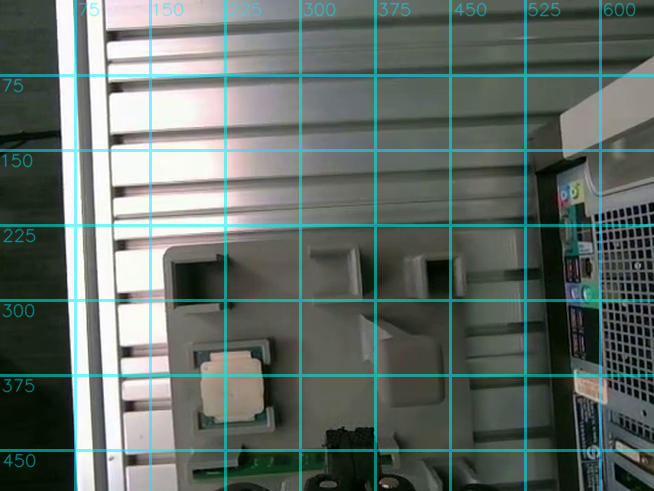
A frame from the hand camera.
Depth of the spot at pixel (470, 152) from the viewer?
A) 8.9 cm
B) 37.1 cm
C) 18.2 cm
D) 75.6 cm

B

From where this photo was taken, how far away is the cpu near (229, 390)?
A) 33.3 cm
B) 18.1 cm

A

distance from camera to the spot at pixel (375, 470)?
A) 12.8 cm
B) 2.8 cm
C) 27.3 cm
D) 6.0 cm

A

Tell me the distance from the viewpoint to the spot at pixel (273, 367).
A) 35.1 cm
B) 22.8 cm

A

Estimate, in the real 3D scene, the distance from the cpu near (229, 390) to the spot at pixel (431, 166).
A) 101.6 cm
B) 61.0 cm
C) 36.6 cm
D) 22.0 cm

D

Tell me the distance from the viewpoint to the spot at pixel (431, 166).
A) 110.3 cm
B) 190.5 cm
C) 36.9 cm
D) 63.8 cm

C

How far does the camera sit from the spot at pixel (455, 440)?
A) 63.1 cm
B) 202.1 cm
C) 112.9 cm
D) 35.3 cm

D

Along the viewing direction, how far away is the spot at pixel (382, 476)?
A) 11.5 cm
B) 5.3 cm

A

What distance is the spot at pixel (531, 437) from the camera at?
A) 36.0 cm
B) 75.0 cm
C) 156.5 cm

A

